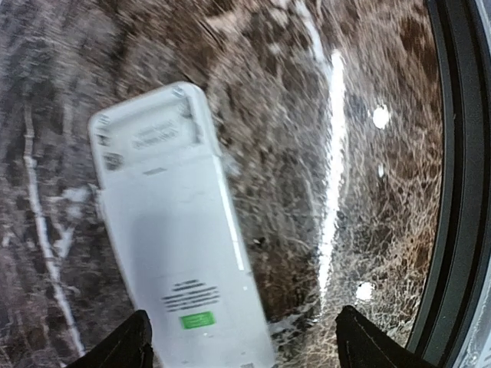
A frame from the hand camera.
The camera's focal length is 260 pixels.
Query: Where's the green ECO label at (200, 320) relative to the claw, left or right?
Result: It's left for the green ECO label at (200, 320).
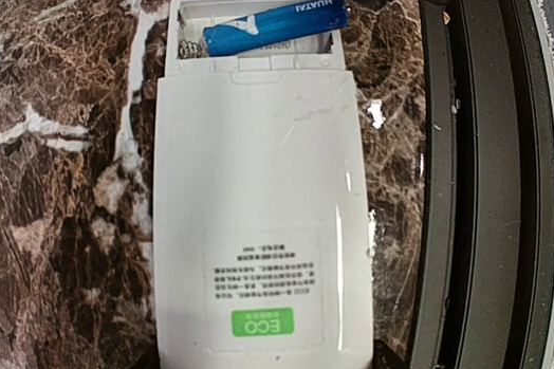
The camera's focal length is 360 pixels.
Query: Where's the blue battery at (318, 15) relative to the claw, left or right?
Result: It's right for the blue battery at (318, 15).
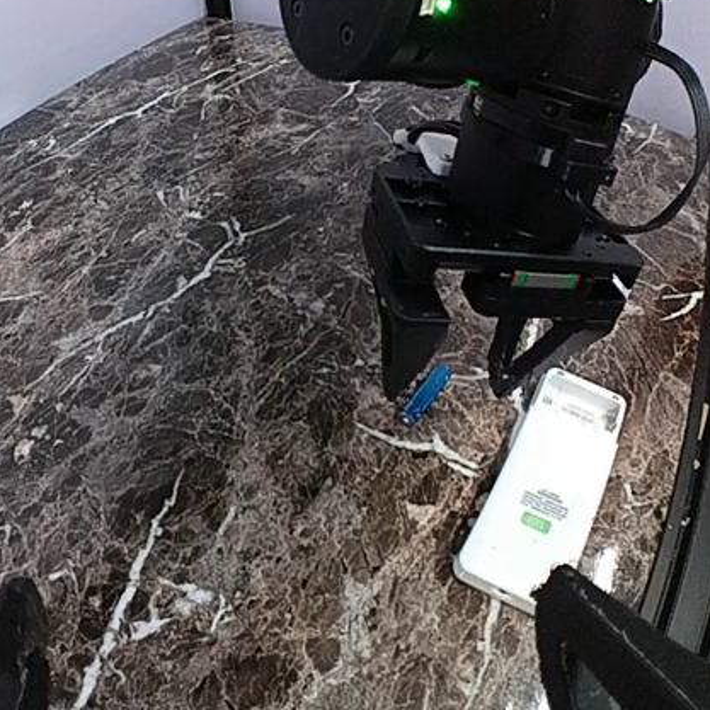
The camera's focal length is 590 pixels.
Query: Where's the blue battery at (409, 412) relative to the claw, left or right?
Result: It's right for the blue battery at (409, 412).
